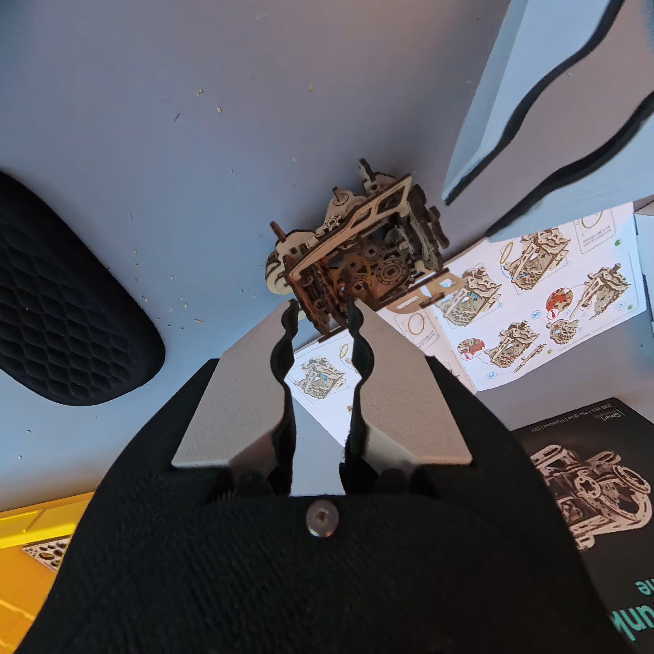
> What's the distance to the open instruction sheet located at x=530, y=300 from the camera position?
A: 10.6 centimeters
B: 22.2 centimeters
C: 46.4 centimeters
B: 22.2 centimeters
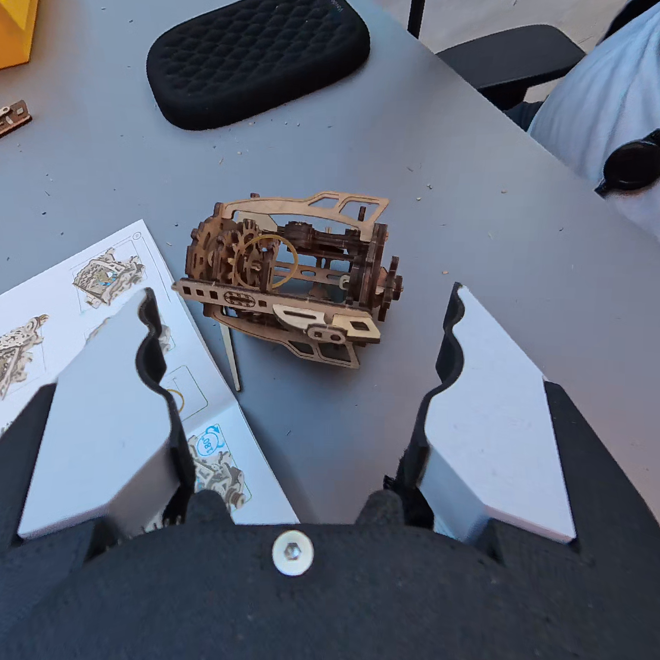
> What's the distance to the grey tabletop located at x=448, y=220 from the camera position?
A: 22.3 centimeters
B: 10.5 centimeters
A: 22.3 centimeters
